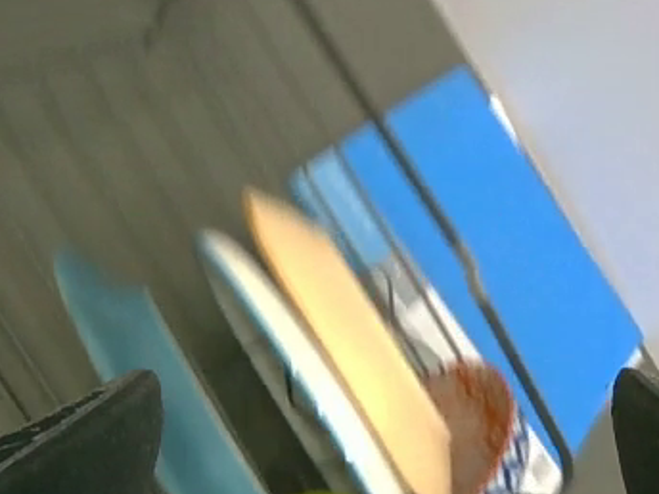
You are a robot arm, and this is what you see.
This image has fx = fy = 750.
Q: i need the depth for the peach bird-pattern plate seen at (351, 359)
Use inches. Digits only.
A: 12.5
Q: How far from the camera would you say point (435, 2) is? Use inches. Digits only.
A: 27.6
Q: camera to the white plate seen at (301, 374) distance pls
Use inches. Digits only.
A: 11.3
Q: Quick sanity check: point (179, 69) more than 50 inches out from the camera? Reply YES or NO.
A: NO
